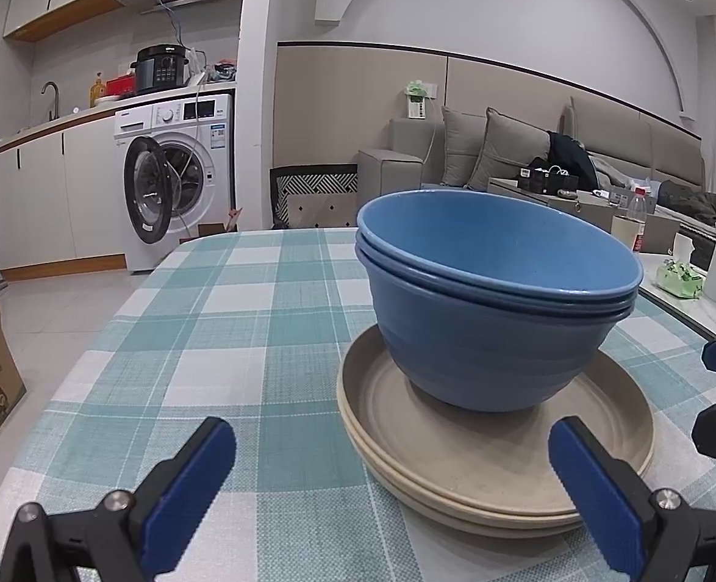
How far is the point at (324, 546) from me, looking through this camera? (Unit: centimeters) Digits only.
14.7

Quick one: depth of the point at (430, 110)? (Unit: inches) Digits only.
81.9

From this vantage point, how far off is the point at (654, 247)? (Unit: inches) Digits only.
42.2

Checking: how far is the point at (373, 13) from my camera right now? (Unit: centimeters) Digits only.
184.1

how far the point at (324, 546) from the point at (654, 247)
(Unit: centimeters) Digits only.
148.4

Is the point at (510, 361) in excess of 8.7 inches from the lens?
No

